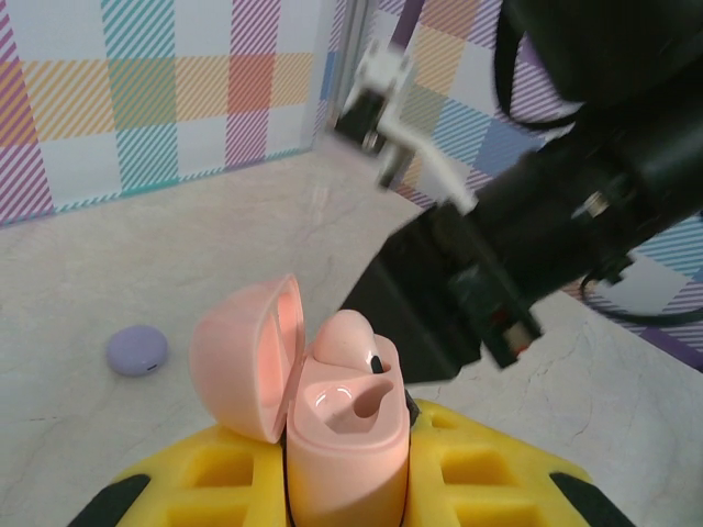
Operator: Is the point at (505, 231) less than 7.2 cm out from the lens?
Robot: No.
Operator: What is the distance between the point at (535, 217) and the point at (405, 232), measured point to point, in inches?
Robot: 2.0 in.
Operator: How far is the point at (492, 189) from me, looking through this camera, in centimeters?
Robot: 17.9 cm.
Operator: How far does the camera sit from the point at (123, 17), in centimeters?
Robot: 49.1 cm.
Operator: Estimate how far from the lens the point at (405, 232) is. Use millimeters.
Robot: 173 mm.
